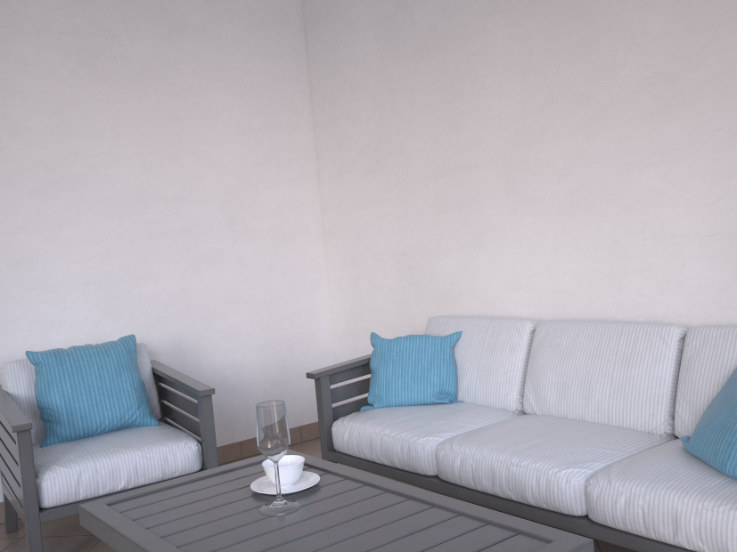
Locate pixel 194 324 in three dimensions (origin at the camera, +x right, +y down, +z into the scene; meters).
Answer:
(-0.94, 0.26, 4.27)

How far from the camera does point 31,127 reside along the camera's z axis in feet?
12.4

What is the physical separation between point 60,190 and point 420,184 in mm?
1788

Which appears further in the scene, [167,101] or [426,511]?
[167,101]

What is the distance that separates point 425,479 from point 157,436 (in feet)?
3.86

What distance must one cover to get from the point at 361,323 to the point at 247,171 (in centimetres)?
109

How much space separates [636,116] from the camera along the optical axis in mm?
3049

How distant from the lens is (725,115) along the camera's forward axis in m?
2.78

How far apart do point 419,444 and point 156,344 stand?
1.73 meters

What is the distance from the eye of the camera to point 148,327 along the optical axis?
411 cm

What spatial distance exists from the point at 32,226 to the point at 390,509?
254 cm

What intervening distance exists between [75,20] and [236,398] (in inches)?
84.7

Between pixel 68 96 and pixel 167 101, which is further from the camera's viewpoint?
pixel 167 101

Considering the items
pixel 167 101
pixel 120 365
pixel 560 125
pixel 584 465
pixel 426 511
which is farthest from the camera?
pixel 167 101

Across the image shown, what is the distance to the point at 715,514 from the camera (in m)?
2.09

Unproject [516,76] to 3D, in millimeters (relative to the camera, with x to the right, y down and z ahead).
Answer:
(653, -884, 3491)

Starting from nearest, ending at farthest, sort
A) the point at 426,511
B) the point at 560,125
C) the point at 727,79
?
1. the point at 426,511
2. the point at 727,79
3. the point at 560,125

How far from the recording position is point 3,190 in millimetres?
3682

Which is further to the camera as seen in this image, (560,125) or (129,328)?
(129,328)

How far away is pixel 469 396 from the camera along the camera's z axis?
137 inches

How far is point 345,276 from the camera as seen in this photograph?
4.65m

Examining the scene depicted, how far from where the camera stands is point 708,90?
2814 mm

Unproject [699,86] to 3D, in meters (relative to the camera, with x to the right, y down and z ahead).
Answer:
(1.18, -0.68, 2.84)
